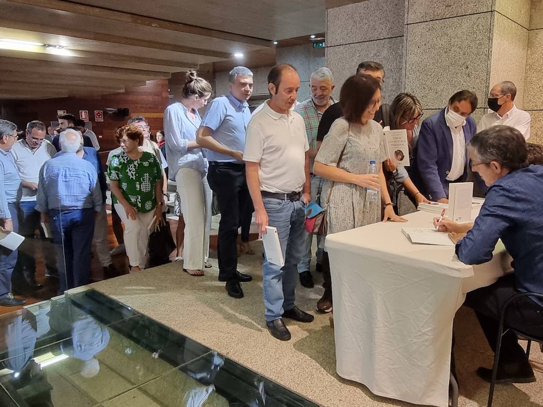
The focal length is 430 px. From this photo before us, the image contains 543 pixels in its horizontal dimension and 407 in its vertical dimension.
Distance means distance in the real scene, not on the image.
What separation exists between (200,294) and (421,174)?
5.93 feet

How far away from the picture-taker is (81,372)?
236 centimetres

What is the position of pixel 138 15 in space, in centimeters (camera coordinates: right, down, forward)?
(-125, -178, 412)

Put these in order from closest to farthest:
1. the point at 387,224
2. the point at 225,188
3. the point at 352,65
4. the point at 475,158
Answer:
1. the point at 475,158
2. the point at 387,224
3. the point at 225,188
4. the point at 352,65

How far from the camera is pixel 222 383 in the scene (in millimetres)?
2146

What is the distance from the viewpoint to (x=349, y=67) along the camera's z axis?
418 cm

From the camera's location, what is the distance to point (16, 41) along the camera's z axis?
4201 millimetres

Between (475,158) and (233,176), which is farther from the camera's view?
(233,176)

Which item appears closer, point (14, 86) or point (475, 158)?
point (475, 158)

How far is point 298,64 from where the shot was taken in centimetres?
806

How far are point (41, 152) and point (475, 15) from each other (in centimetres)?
341

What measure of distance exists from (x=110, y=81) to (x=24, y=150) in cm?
293

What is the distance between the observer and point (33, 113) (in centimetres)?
366

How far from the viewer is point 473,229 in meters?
1.56

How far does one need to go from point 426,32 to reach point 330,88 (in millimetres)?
1099

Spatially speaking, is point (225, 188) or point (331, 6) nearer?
point (225, 188)

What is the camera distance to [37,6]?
3.40m

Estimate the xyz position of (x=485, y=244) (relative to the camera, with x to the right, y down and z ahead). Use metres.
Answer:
(0.77, 0.15, 1.51)

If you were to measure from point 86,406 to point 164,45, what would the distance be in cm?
419

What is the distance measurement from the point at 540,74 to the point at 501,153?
2.79 meters

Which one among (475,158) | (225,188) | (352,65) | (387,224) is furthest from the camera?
(352,65)

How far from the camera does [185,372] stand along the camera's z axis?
2292 mm

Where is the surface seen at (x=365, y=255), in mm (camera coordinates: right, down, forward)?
(386, 215, 1746)
